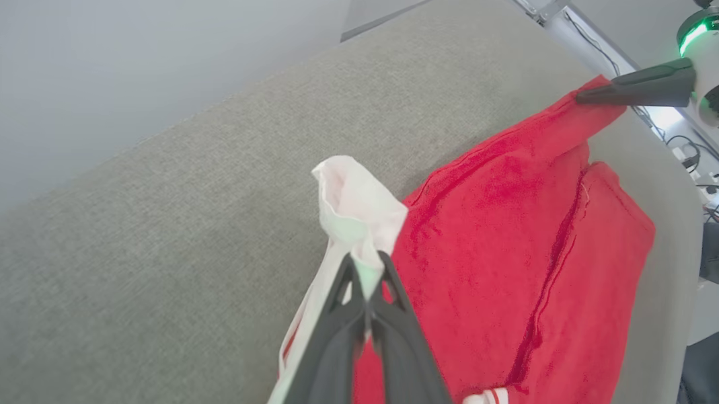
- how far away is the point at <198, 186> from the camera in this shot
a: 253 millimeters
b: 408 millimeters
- a
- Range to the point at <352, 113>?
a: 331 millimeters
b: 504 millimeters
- a
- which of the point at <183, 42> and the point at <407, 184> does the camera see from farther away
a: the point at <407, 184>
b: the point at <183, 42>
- b
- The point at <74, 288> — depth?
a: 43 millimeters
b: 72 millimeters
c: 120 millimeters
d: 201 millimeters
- d
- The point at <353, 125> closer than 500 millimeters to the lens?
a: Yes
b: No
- a
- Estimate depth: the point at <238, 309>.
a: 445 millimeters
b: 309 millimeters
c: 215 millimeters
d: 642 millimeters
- c
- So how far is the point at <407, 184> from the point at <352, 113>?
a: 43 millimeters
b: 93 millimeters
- b
